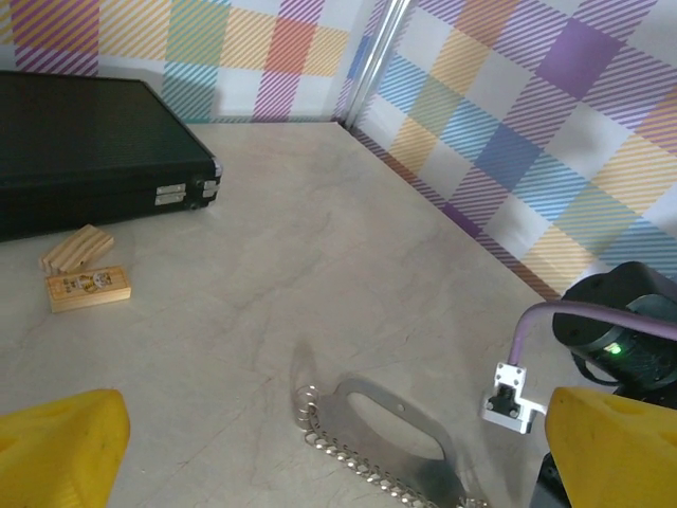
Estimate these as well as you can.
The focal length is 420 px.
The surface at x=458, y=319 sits 53.4 cm from the camera.
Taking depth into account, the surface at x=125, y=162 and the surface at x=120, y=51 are 23.3 cm apart.
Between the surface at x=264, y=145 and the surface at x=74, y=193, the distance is 35.9 cm.
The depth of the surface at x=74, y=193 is 36.8 cm.
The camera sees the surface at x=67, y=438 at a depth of 7.5 cm.
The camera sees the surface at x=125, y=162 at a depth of 40.2 cm.
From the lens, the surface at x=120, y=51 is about 53.6 cm away.
